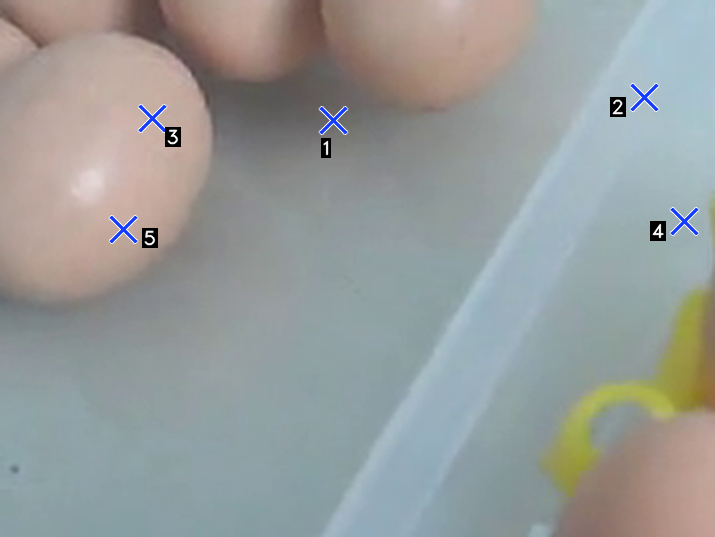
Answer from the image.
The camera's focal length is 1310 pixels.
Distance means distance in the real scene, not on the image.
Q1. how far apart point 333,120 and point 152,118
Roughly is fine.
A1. 61 millimetres.

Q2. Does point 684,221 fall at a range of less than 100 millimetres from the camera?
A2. No.

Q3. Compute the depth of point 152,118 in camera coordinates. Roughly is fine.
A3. 249 millimetres.

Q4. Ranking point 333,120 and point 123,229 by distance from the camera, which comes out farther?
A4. Point 333,120.

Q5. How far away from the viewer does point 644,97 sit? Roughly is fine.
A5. 277 millimetres.

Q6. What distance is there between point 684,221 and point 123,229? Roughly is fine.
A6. 106 millimetres.

